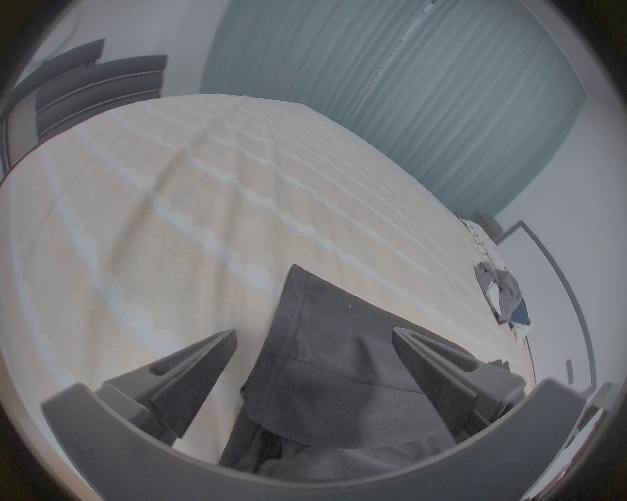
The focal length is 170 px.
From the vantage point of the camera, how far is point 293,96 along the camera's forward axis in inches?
43.53

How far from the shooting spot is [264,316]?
0.367ft

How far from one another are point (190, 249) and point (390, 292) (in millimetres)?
205

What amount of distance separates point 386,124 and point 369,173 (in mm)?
1091

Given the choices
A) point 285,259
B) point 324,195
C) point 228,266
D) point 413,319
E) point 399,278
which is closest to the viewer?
point 228,266

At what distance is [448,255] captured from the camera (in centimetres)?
38.5

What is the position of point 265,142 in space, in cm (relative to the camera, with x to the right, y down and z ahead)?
(-8.6, -19.7, 26.9)

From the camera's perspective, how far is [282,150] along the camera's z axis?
27.8 centimetres

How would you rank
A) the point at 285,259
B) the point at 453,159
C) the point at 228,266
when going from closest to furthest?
1. the point at 228,266
2. the point at 285,259
3. the point at 453,159

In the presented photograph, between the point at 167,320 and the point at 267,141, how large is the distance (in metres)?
0.314

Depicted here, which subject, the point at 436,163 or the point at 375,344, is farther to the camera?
the point at 436,163

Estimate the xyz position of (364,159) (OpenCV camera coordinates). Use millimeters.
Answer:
(184, -324, 541)

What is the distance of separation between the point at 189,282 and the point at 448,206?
191.9 cm

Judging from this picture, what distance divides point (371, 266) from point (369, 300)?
4.9 cm

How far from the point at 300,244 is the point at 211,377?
12.9cm

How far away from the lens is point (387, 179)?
0.512 meters

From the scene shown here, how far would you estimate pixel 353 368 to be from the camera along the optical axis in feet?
0.345

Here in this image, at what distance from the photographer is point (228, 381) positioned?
3.03 inches

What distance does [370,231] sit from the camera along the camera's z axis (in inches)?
9.68

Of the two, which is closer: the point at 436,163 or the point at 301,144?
the point at 301,144

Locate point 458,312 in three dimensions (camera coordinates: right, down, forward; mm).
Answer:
(270, 115, 243)

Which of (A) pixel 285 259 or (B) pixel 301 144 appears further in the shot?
(B) pixel 301 144

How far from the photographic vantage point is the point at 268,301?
0.120 meters
